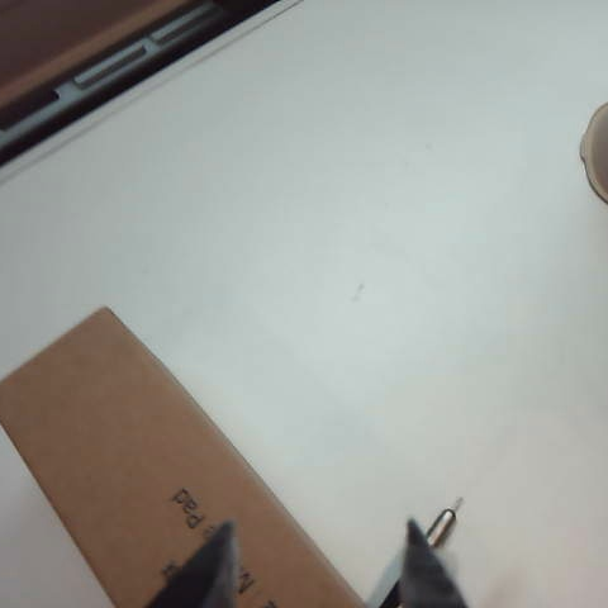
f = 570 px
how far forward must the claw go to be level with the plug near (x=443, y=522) About 0.135 m
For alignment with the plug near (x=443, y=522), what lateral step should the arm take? Right by 0.042 m
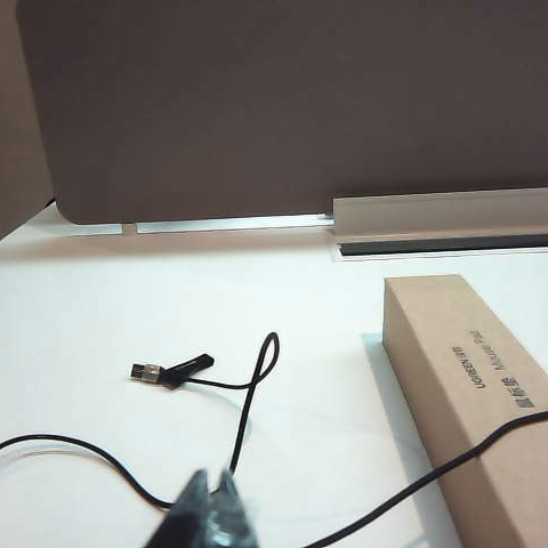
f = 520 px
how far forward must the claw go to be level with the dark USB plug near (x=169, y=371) About 0.280 m
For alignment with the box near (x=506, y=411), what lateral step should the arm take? Right by 0.140 m
